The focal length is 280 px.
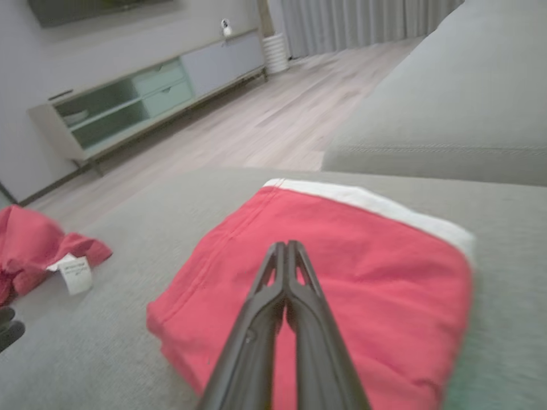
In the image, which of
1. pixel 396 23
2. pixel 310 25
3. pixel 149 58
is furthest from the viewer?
pixel 310 25

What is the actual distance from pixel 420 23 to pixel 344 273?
366.7cm

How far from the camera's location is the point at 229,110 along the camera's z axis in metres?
2.43

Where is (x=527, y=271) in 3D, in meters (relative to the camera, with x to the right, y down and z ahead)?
(0.155, 0.041, 0.160)

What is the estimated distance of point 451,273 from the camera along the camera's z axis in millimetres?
140

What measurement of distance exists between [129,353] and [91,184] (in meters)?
1.98

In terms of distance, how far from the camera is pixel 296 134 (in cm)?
156.0

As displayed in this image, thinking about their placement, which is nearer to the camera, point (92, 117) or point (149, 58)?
point (92, 117)

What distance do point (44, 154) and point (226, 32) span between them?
6.520ft

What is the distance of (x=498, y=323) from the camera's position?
139 mm

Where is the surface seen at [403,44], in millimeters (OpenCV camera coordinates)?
(1290, -1594, 2839)

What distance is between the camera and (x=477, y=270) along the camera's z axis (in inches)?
6.73

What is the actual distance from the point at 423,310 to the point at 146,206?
0.40 m

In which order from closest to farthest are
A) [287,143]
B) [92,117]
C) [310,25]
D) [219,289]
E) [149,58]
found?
[219,289] < [287,143] < [92,117] < [149,58] < [310,25]

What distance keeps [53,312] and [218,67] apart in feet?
8.52

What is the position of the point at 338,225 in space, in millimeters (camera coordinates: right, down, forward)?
(42, 13, 182)

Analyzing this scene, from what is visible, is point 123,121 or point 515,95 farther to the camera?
point 123,121

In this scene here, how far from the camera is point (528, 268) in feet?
0.53

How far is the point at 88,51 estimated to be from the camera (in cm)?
204.7

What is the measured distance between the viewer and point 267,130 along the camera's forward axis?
68.49 inches

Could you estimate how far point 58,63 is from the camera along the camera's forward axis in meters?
1.92

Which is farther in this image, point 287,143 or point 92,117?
point 92,117

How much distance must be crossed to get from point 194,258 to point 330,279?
8.7cm
